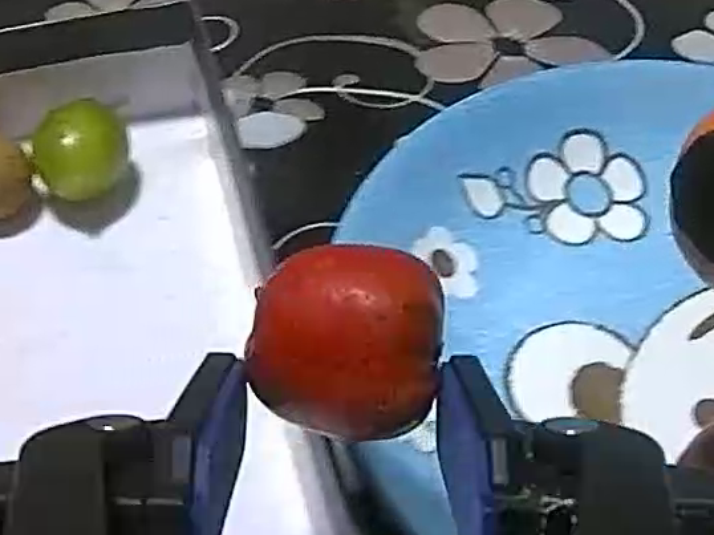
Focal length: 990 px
In the picture, would the blue plate at (532, 193) be moved right or left to get to the red fruit at (348, 319)?
left
From the red fruit at (348, 319), is the blue plate at (532, 193) down or up in the frame?
up
Is a gripper opening of 2 inches too small to fit around the red fruit at (348, 319)?
nope
Look at the red fruit at (348, 319). Is the blue plate at (532, 193) closer to the camera than that, or farther?
farther
